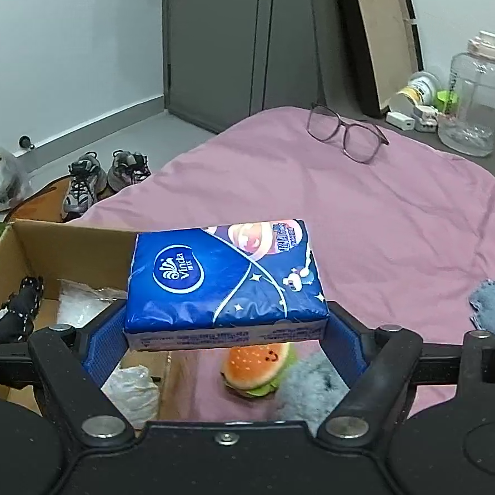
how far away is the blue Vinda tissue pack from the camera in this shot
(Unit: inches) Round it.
about 5 inches

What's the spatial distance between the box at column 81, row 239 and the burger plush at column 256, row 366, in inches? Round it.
about 7 inches

